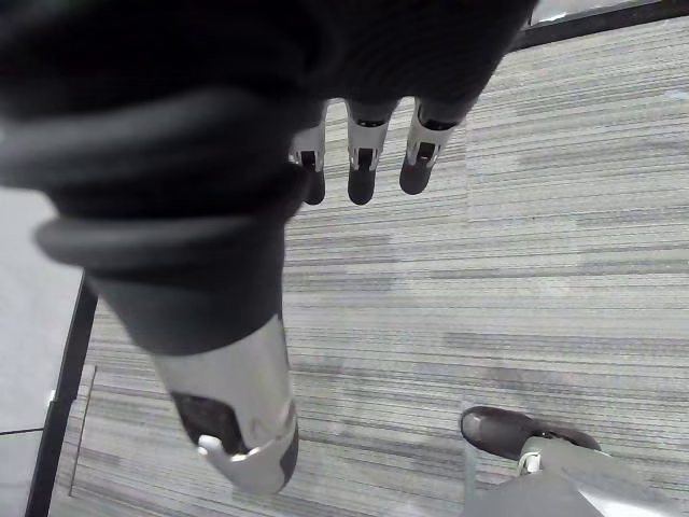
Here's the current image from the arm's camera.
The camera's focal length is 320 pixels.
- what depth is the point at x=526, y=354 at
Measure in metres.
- About 0.55 metres
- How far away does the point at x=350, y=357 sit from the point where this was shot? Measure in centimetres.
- About 65 centimetres
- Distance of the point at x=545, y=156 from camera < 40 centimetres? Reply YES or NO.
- NO
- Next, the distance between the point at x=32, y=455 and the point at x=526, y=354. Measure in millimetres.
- About 1077 millimetres
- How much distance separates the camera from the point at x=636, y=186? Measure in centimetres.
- About 56 centimetres
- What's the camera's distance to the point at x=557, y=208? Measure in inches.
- About 23 inches
